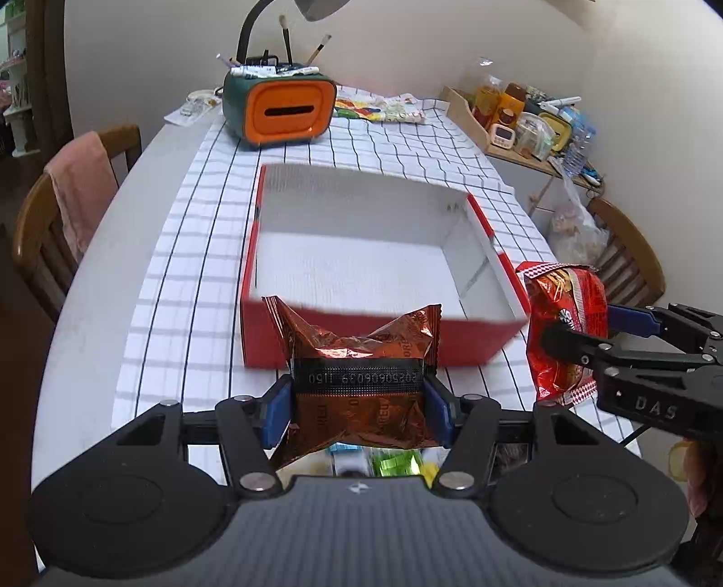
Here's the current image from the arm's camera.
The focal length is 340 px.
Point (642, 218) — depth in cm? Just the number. 82
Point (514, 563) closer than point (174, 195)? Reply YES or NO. YES
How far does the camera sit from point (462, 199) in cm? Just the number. 44
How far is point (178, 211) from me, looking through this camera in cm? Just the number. 43
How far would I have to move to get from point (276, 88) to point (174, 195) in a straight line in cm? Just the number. 25
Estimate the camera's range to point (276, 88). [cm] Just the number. 50
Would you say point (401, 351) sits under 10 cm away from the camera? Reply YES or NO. NO
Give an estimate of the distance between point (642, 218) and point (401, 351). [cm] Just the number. 117
